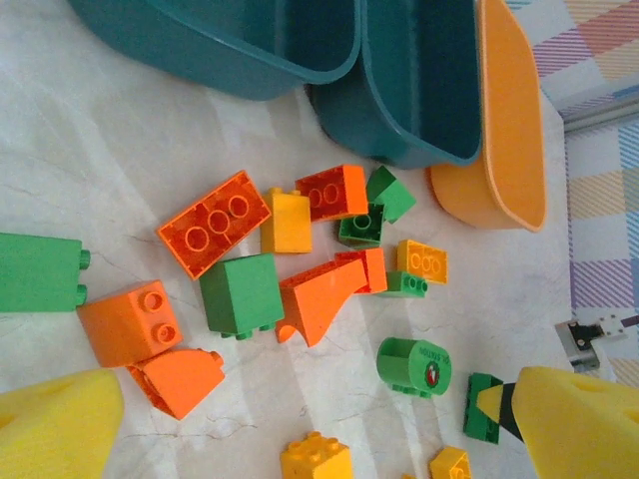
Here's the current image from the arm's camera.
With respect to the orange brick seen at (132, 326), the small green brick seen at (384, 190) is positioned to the right in the frame.
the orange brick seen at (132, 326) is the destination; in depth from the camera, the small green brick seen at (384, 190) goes closer
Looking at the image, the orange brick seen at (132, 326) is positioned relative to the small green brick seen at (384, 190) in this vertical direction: down.
